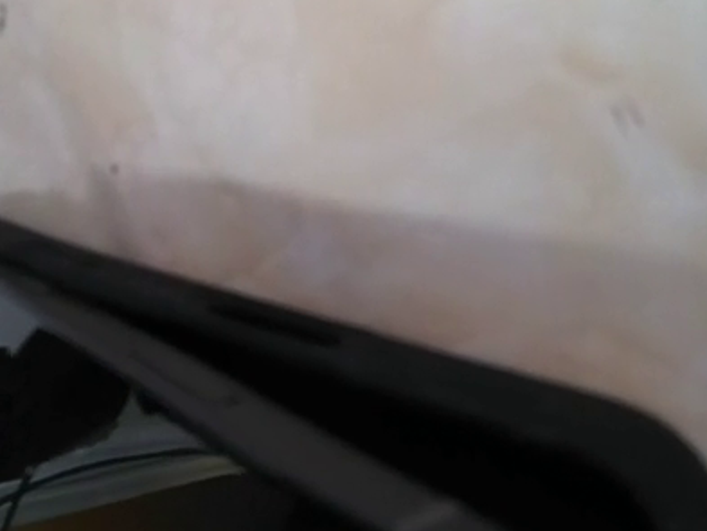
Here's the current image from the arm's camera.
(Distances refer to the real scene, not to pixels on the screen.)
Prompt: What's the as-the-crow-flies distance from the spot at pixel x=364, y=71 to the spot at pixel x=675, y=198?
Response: approximately 1.5in

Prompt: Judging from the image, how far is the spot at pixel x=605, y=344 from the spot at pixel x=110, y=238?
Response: approximately 3.0in

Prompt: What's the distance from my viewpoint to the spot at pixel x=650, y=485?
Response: approximately 3.0in

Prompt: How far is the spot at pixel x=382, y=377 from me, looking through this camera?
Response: approximately 3.7in

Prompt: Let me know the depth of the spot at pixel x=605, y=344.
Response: approximately 3.4in

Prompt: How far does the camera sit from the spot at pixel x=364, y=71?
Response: approximately 3.9in

